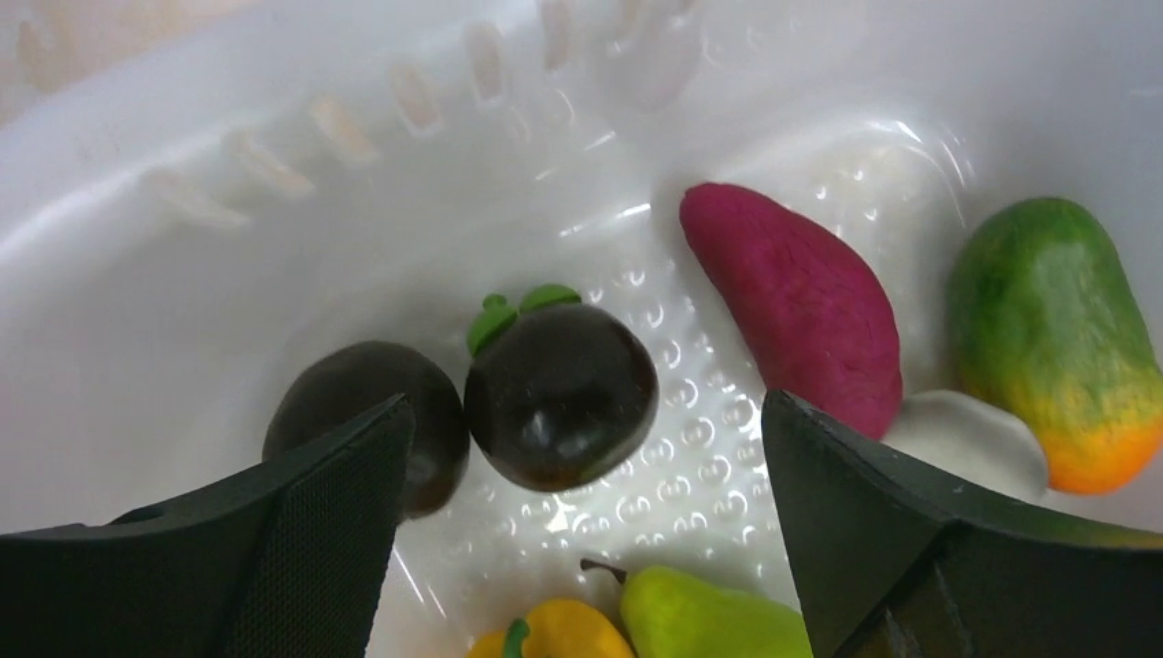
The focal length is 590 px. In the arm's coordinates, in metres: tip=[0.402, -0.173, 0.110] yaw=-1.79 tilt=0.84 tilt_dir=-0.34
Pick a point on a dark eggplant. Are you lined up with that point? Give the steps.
Dark eggplant: pixel (562, 377)
Spot straight below the gripper: (578, 390)
Gap right in the image ≈ -0.004 m
Gap up in the image ≈ 0.004 m
Image right, in the arm's axes = (cos(yaw), sin(yaw)) = (cos(-1.79), sin(-1.79)) = (-0.217, -0.976)
Image up, in the arm's axes = (-sin(yaw), cos(yaw)) = (0.976, -0.217)
Move = gap right × image right + gap up × image up = -0.004 × (-0.217, -0.976) + 0.004 × (0.976, -0.217) = (0.005, 0.003) m
Target = tip + move = (0.402, -0.173) + (0.005, 0.003) = (0.407, -0.170) m
Distance to move = √(0.005² + 0.003²) = 0.006 m
Lined up (within 0.02 m)? 0.006 < 0.02, so yes
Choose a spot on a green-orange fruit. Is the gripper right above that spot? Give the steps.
Green-orange fruit: pixel (1048, 328)
Spot straight below the gripper: (578, 390)
Gap right in the image ≈ 0.163 m
Gap up in the image ≈ 0.019 m
Image right, in the arm's axes = (cos(yaw), sin(yaw)) = (cos(-1.79), sin(-1.79)) = (-0.217, -0.976)
Image up, in the arm's axes = (-sin(yaw), cos(yaw)) = (0.976, -0.217)
Move = gap right × image right + gap up × image up = 0.163 × (-0.217, -0.976) + 0.019 × (0.976, -0.217) = (-0.017, -0.163) m
Target = tip + move = (0.402, -0.173) + (-0.017, -0.163) = (0.385, -0.336) m
Distance to move = √((-0.017)² + (-0.163)²) = 0.164 m
Lined up (within 0.02 m)? 0.164 ≥ 0.02, so no
